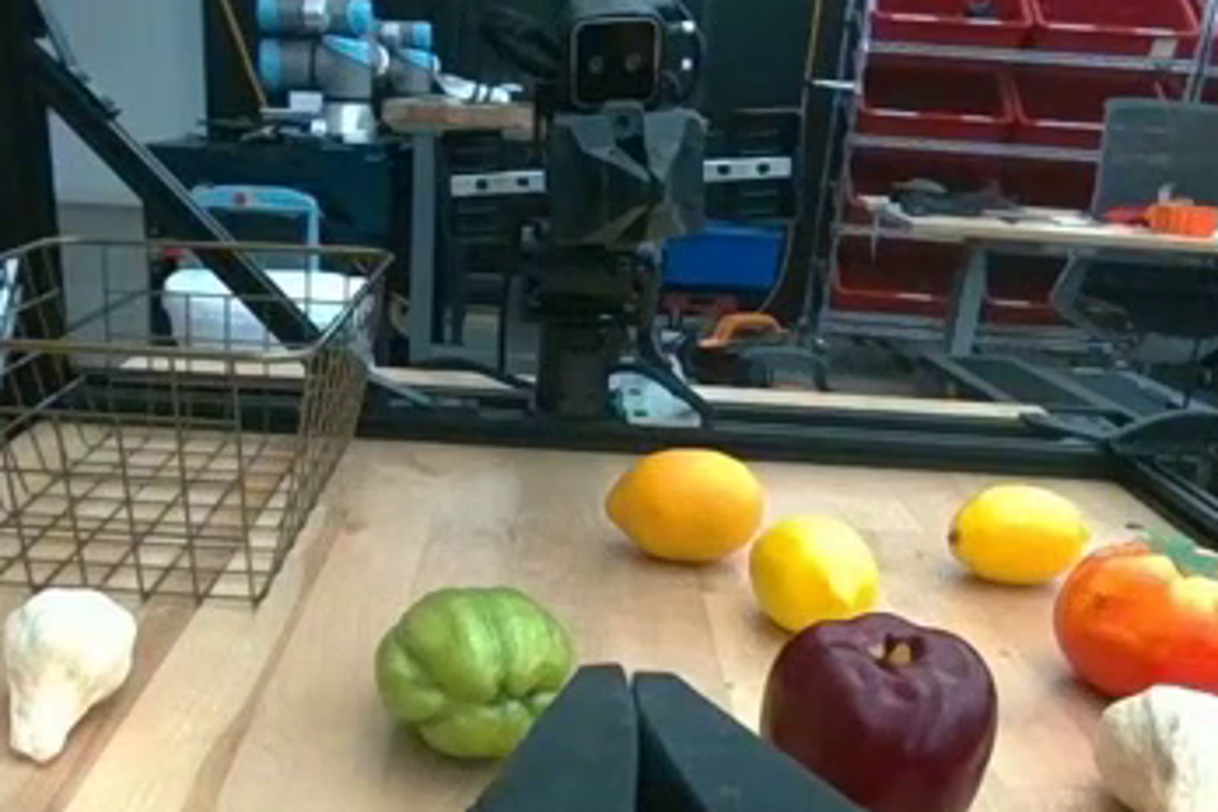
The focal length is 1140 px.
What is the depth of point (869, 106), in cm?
383.5
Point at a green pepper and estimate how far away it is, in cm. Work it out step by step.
Location: (477, 656)
Endpoints: (419, 732), (524, 597)
Apparent size = sqrt((524 - 419)^2 + (732 - 597)^2) = 171 px
Physical size: about 6.2 cm
Distance = focal length * physical size / apparent size = 1140 * 6.2 / 171 = 41.3 cm
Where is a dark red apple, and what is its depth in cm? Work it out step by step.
Location: (883, 687)
Endpoints: (790, 643), (982, 771)
Apparent size = sqrt((982 - 790)^2 + (771 - 643)^2) = 231 px
Physical size: about 6.6 cm
Distance = focal length * physical size / apparent size = 1140 * 6.6 / 231 = 32.6 cm
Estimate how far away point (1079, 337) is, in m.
3.562
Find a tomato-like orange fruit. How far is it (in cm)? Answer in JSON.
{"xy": [1163, 614], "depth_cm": 45.1}
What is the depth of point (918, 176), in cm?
387.8
